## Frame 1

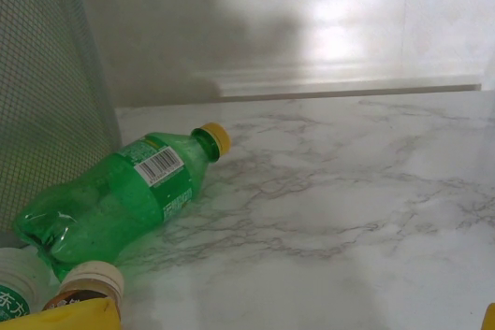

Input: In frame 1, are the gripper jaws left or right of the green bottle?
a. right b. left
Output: a
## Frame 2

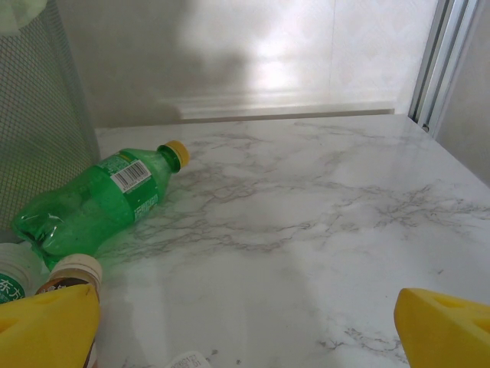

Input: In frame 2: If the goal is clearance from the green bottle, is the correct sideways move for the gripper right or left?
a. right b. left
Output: a
